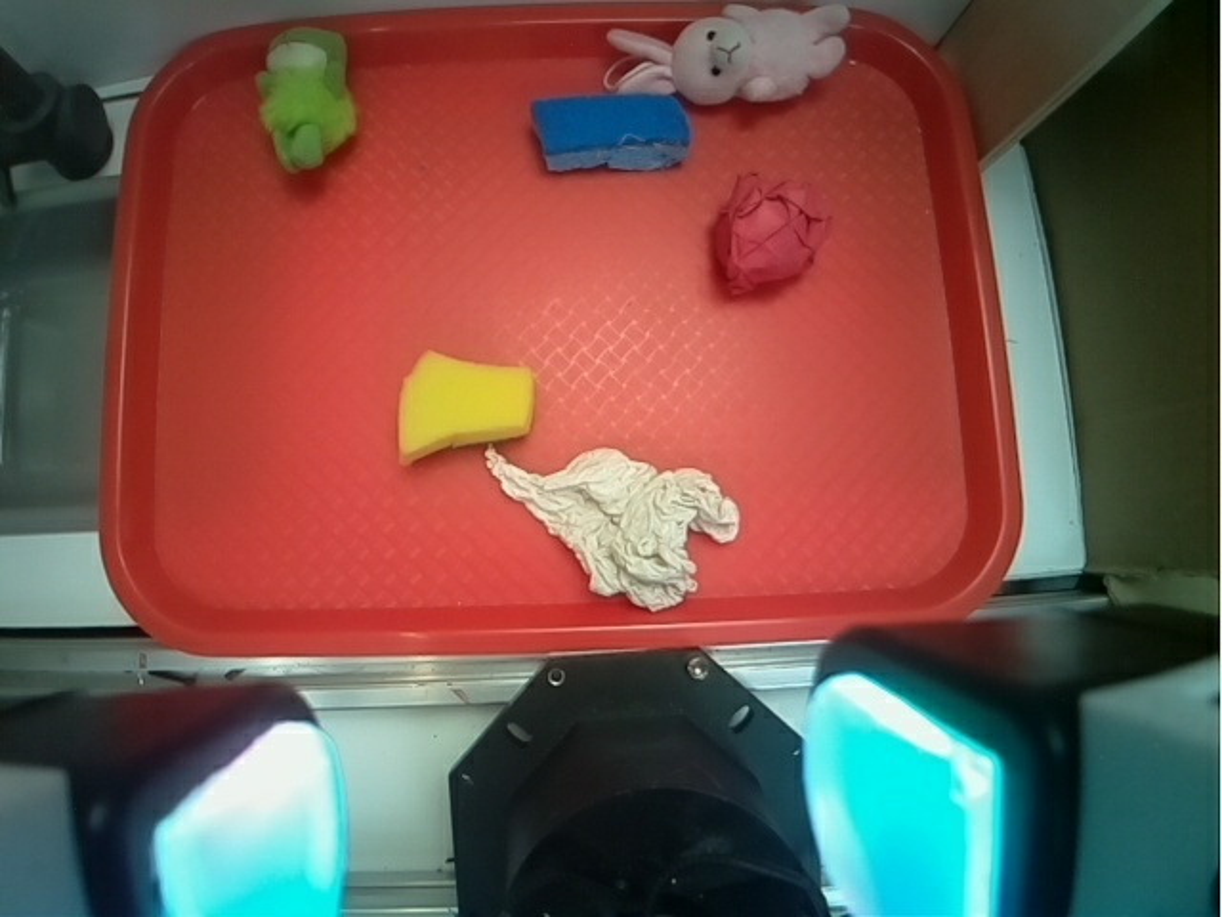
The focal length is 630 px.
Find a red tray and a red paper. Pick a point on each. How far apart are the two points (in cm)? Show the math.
Red tray: at (247, 384), depth ≈ 29.6 cm
Red paper: at (766, 232), depth ≈ 28.7 cm
Offset across the image ≈ 25.5 cm
Depth offset = 29.6 - 28.7 = 0.9 cm
Distance = √(offset across the image² + depth offset²) = √(25.5² + 0.9²) = 25.5 cm
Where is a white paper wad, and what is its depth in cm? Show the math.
Pixel: (623, 516)
Edges: (589, 585), (622, 452)
Apparent size = √((622 - 589)² + (585 - 452)²) = 137 px
True size ≈ 6.3 cm
Depth = focal length · true size / apparent size = 630 · 6.3 / 137 = 29.0 cm
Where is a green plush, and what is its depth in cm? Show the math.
Pixel: (306, 96)
Edges: (260, 106), (351, 92)
Apparent size = √((351 - 260)² + (106 - 92)²) = 92 px
True size ≈ 4.3 cm
Depth = focal length · true size / apparent size = 630 · 4.3 / 92 = 29.4 cm
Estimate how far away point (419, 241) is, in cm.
30.2
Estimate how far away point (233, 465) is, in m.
0.29
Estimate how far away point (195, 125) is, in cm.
30.5
